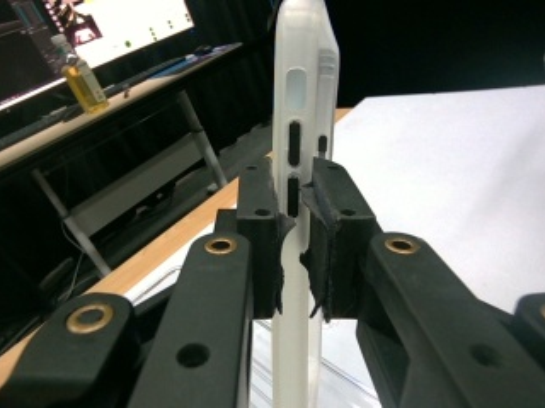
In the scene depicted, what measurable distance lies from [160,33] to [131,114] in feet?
2.462

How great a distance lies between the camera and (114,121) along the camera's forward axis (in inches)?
41.89

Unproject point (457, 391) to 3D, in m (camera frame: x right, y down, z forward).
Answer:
(0.024, 0.024, 0.048)

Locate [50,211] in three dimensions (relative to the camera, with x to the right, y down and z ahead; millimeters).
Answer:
(-951, 33, 1550)

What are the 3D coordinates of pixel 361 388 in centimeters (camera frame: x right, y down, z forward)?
(5.8, 12.1, 24.1)

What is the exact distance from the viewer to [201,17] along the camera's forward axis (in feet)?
7.130

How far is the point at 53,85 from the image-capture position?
1.373 m

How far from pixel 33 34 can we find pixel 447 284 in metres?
1.662

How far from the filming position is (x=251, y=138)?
8.175 feet

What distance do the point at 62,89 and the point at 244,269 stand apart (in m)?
1.629

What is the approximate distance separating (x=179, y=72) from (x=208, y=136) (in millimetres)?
1032

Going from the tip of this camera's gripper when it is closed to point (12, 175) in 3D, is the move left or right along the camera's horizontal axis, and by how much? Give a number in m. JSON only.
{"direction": "left", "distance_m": 0.636}

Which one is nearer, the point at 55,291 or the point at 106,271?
the point at 106,271

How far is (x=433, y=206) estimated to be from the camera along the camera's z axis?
37.5cm

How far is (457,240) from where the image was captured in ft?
1.069

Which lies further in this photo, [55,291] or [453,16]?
[55,291]

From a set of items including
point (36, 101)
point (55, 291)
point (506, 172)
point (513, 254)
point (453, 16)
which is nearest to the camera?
point (513, 254)

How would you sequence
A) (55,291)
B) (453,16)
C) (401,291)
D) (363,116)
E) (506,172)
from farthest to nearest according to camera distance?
(55,291) → (453,16) → (363,116) → (506,172) → (401,291)

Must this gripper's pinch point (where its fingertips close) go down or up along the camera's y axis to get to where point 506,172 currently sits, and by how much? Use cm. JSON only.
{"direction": "up", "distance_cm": 2.8}

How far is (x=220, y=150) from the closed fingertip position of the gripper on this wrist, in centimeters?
237.8

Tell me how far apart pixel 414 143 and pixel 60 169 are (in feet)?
5.135

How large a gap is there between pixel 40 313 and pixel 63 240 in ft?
1.121

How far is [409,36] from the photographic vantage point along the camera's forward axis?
103.9 centimetres

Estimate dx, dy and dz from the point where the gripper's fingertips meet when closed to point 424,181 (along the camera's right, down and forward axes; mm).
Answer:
(168, -21, 309)

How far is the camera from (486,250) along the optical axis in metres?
0.307

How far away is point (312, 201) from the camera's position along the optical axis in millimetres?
100

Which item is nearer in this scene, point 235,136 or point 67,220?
point 67,220
